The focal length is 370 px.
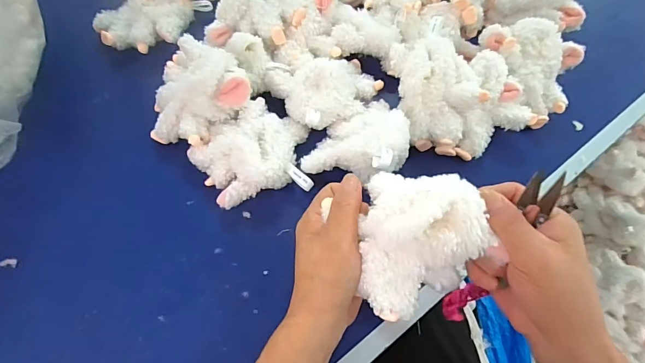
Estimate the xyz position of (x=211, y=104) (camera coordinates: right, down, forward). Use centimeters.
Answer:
(-12.0, -8.3, 40.2)

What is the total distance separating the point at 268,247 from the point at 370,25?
0.294 m

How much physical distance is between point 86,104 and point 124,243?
18.4cm

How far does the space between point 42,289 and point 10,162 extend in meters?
0.144

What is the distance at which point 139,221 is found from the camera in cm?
40.1

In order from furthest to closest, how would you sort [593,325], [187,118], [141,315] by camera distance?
[187,118] → [141,315] → [593,325]

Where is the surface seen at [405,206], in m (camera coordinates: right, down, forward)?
(0.062, 0.019, 0.279)

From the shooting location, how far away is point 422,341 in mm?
445

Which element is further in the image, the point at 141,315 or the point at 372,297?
the point at 141,315

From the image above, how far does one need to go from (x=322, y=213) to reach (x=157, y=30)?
0.339m

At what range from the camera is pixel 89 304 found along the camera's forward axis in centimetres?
36.5

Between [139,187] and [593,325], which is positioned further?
[139,187]

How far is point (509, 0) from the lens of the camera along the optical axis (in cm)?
47.7

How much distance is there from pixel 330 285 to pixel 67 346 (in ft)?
0.862

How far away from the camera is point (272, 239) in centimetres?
39.2

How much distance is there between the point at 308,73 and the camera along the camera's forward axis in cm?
41.8

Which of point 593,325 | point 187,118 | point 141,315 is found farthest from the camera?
point 187,118

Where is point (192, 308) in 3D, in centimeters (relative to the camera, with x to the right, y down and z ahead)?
(-12.7, 12.4, 36.5)

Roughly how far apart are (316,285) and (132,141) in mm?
292

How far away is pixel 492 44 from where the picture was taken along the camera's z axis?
447 millimetres

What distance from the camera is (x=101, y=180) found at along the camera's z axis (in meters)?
0.410

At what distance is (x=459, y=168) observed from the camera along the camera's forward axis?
1.436 ft

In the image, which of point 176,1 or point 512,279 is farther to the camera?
point 176,1
